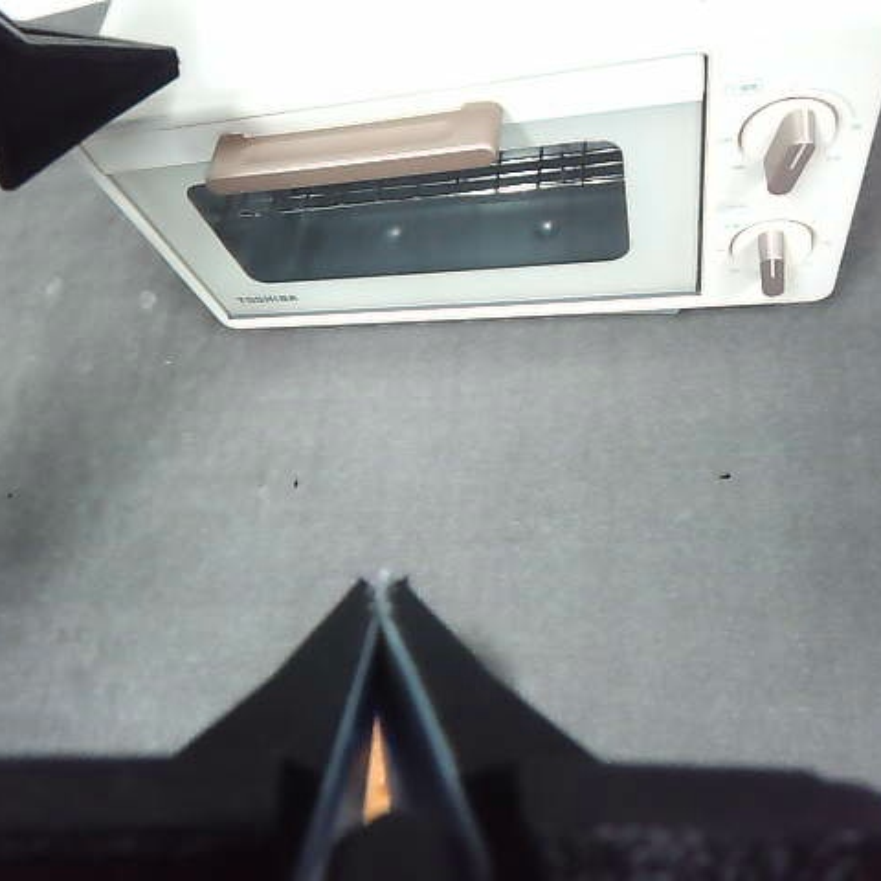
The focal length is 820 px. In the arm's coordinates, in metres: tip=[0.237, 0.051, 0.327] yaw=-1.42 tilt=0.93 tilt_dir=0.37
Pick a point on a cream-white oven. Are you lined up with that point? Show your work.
Cream-white oven: at (395, 160)
Going straight down, the gripper lands at: (561, 813)
Gap right in the picture ~ -0.029 m
Gap up in the picture ~ 0.233 m
Picture right, in the arm's axes = (cos(yaw), sin(yaw)) = (cos(-1.42), sin(-1.42)) = (0.150, -0.989)
Picture up, in the arm's axes = (-sin(yaw), cos(yaw)) = (0.989, 0.150)
Move = gap right * picture right + gap up * picture up = -0.029 * (0.150, -0.989) + 0.233 * (0.989, 0.150) = (0.226, 0.064) m
Target = tip + move = (0.237, 0.051) + (0.226, 0.064) = (0.463, 0.115) m
Length of the move = sqrt(0.226**2 + 0.064**2) = 0.235 m
Lined up (within 0.02 m)? 0.235 >= 0.02, so no
